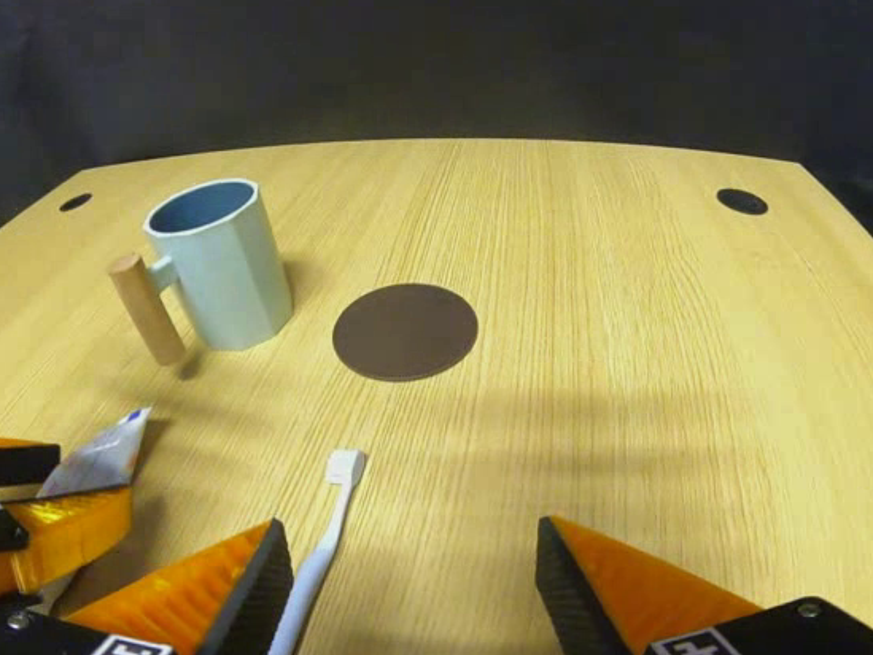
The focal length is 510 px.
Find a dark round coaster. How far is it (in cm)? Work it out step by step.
Position in the image: (409, 320)
Opposite edges: (334, 346), (476, 318)
Apparent size = sqrt((476 - 334)^2 + (346 - 318)^2) = 145 px
Physical size ≈ 8.3 cm
Depth = focal length * physical size / apparent size = 510 * 8.3 / 145 = 29.2 cm
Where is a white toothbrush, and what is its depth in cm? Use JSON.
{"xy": [345, 463], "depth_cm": 21.8}
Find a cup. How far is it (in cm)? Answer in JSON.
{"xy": [218, 264], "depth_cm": 26.2}
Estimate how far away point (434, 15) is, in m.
0.400
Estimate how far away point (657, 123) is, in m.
0.427
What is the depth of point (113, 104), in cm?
56.7
